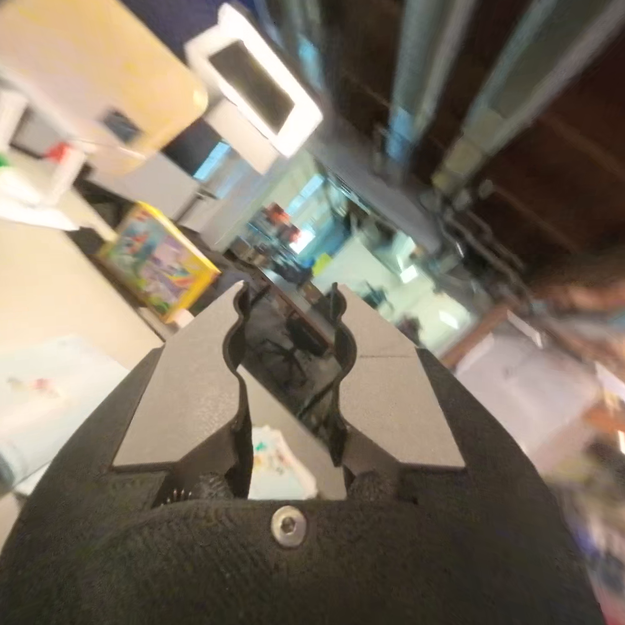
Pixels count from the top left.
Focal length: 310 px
The surface at 199,324 sits 0.102 metres from the camera.
Of the surface at 404,106 and the surface at 100,309, the lower depth value goes to the surface at 100,309.
Measured from the camera, the surface at 33,105 is 0.465 metres away.
In camera coordinates, the surface at 503,270 has a depth of 4.601 metres.
The distance from the camera to the surface at 585,116 is 2.543 metres.
Along the camera's viewing axis, the surface at 174,118 is 0.520 metres out.
